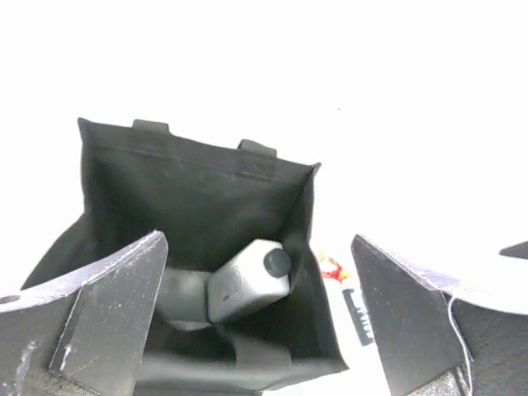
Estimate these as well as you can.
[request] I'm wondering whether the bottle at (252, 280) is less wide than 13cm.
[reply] Yes.
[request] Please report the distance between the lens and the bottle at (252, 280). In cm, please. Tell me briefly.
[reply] About 43.2cm from the camera.
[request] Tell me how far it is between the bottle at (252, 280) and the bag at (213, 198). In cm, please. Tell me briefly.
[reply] approx 12.3cm
